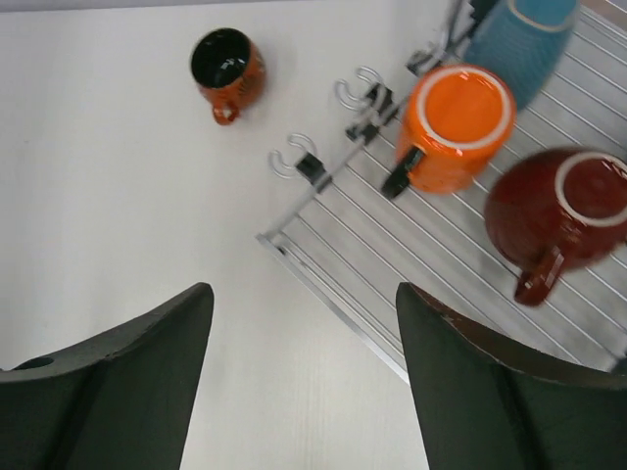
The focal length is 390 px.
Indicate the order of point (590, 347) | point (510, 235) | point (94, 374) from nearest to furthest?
point (94, 374) < point (510, 235) < point (590, 347)

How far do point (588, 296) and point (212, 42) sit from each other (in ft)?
1.558

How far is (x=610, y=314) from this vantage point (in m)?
0.366

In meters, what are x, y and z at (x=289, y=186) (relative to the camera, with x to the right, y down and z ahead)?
(-0.027, -0.059, 0.439)

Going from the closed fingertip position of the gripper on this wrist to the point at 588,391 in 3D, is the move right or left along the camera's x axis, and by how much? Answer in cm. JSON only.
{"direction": "right", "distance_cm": 3.8}

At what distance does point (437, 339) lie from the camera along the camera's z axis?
101mm

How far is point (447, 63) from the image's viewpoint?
35.3cm

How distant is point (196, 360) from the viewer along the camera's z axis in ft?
0.410

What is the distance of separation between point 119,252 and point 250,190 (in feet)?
0.580

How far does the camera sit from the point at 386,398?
0.386 meters

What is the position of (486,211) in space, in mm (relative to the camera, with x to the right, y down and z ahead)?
(163, -25, 359)

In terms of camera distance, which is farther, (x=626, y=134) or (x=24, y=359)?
(x=24, y=359)

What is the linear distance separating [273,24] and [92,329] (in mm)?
430

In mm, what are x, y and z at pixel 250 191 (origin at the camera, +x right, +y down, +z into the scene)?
(-73, -54, 445)

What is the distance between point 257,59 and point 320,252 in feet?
0.725

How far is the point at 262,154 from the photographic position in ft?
1.478

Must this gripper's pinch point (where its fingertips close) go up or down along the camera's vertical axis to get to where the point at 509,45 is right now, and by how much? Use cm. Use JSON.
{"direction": "up", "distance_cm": 17.1}

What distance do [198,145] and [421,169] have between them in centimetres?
27.6

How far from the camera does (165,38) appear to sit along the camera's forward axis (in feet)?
1.631

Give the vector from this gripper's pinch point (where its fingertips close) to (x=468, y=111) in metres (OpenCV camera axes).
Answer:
(0.125, -0.119, 0.148)

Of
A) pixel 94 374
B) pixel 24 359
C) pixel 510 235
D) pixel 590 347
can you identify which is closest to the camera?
pixel 94 374

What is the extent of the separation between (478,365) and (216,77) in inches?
18.30

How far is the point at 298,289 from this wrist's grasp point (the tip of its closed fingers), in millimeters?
272

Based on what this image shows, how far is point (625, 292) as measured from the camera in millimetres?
366

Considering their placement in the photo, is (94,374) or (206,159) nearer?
(94,374)

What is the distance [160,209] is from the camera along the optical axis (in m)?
0.460

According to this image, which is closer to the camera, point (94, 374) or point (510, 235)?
point (94, 374)
